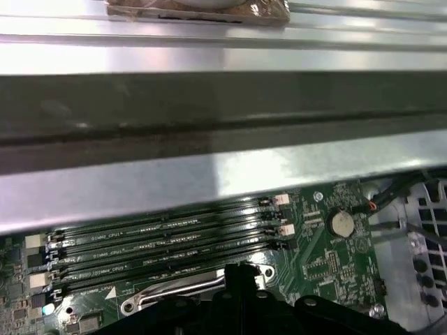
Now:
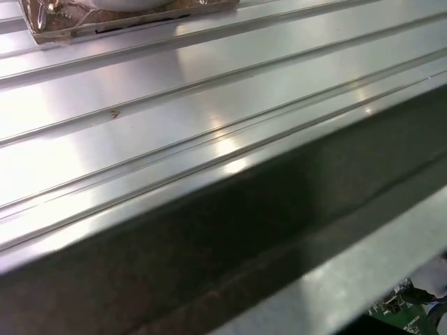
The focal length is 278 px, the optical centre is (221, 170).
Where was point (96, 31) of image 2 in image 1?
[159, 16]
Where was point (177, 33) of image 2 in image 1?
[227, 35]
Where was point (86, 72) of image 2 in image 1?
[141, 48]
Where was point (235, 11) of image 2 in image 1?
[282, 29]
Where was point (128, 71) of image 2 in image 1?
[176, 55]
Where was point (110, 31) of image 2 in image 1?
[170, 19]
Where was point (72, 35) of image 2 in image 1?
[137, 14]
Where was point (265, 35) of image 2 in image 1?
[305, 56]
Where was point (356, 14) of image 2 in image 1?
[393, 58]
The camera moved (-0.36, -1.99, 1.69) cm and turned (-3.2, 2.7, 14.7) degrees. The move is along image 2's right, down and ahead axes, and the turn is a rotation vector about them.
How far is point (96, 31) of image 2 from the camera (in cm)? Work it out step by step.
Same point in image 1: (159, 16)
Lens distortion: small
Without the rotation = (159, 16) rotated by (3.2, -2.7, -14.7) degrees = (102, 16)
Parallax in y = 16 - 31 = -15 px
Pixels from centre = 16 - 170 = -154 px
Depth = (focal length × move down - pixels from centre × move ahead) / parallax = (278 × (-1.99) - (-154) × 1.69) / (-15) = (-553.22 - (-260.26)) / (-15) = -292.96 / (-15) = 19.5 cm
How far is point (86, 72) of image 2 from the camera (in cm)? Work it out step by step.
Same point in image 1: (141, 48)
Lens distortion: small
Without the rotation = (141, 48) rotated by (3.2, -2.7, -14.7) degrees = (93, 54)
Parallax in y = 54 - 72 = -18 px
Pixels from centre = 54 - 170 = -116 px
Depth = (focal length × move down - pixels from centre × move ahead) / parallax = (278 × (-1.99) - (-116) × 1.69) / (-18) = (-553.22 - (-196.04)) / (-18) = -357.18 / (-18) = 19.8 cm
